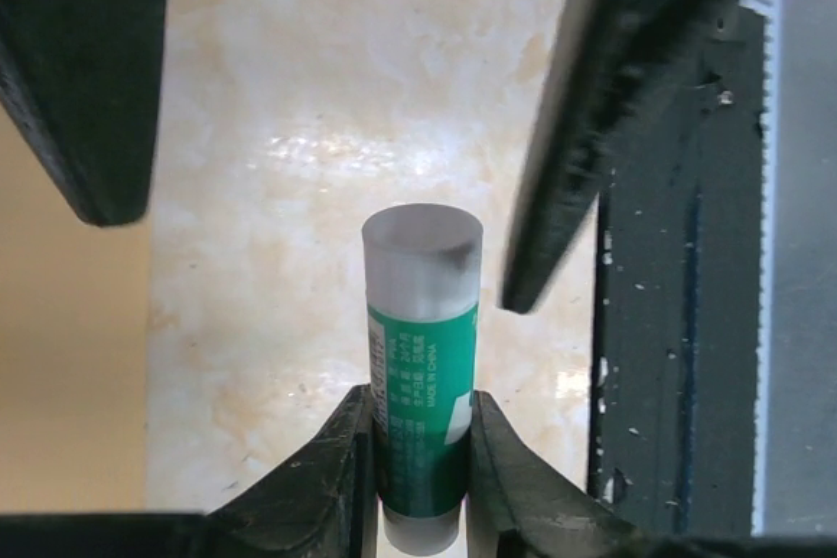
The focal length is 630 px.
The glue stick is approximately 2 cm in width.
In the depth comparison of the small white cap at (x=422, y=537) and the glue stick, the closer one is the glue stick.
